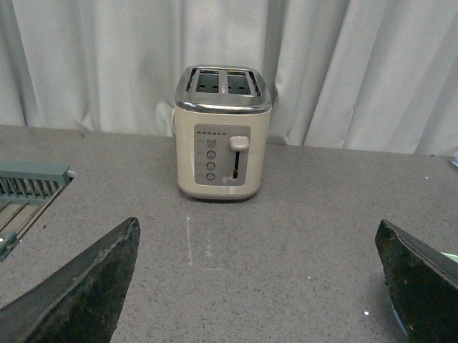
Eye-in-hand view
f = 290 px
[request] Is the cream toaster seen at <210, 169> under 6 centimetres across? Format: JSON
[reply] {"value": false}
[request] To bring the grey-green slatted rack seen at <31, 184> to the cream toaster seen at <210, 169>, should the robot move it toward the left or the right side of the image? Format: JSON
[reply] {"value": "right"}
